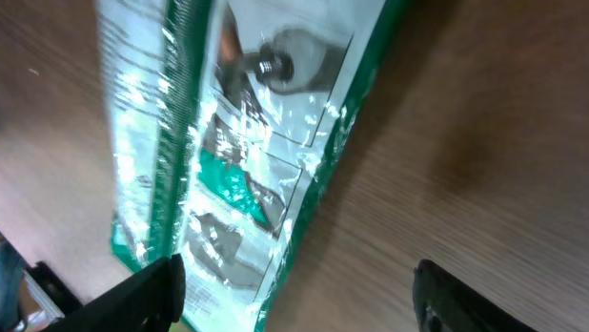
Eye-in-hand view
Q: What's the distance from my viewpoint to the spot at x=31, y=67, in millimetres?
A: 235 millimetres
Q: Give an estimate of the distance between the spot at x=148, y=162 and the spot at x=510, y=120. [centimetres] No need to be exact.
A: 16 centimetres
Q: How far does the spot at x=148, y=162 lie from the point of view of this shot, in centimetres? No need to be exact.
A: 16 centimetres
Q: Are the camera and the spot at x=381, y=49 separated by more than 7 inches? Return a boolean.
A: false
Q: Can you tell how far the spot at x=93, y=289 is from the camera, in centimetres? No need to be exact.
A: 34 centimetres
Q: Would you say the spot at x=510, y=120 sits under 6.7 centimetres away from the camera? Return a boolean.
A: false
